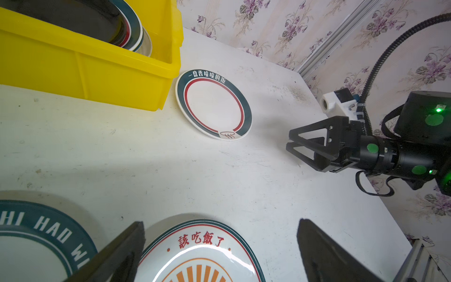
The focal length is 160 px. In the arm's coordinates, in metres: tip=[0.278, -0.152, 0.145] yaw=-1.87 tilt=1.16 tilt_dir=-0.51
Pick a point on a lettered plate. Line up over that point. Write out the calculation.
Lettered plate: at (47, 246)
Where the gripper would land: (172, 248)
Offset right in the image ≈ -0.112 m
Offset up in the image ≈ 0.000 m
Image right, in the arm's axes = (cos(yaw), sin(yaw)) = (cos(-1.87), sin(-1.87)) = (-0.295, -0.956)
Image up, in the arm's axes = (-sin(yaw), cos(yaw)) = (0.956, -0.295)
Move = offset right × image right + offset up × image up = -0.112 × (-0.295, -0.956) + 0.000 × (0.956, -0.295) = (0.033, 0.107) m
Target = tip + move = (0.278, -0.152) + (0.033, 0.107) = (0.311, -0.045) m
Length of the move = √(0.033² + 0.107²) = 0.112 m
Lined up to begin with (within 0.02 m)? 0.112 ≥ 0.02, so no
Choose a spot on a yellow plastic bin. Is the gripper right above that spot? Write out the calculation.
Yellow plastic bin: at (54, 60)
Where the gripper would land: (172, 248)
Offset right in the image ≈ -0.168 m
Offset up in the image ≈ 0.152 m
Image right, in the arm's axes = (cos(yaw), sin(yaw)) = (cos(-1.87), sin(-1.87)) = (-0.295, -0.956)
Image up, in the arm's axes = (-sin(yaw), cos(yaw)) = (0.956, -0.295)
Move = offset right × image right + offset up × image up = -0.168 × (-0.295, -0.956) + 0.152 × (0.956, -0.295) = (0.195, 0.116) m
Target = tip + move = (0.278, -0.152) + (0.195, 0.116) = (0.473, -0.036) m
Length of the move = √(0.195² + 0.116²) = 0.227 m
Lined up (within 0.02 m)? 0.227 ≥ 0.02, so no
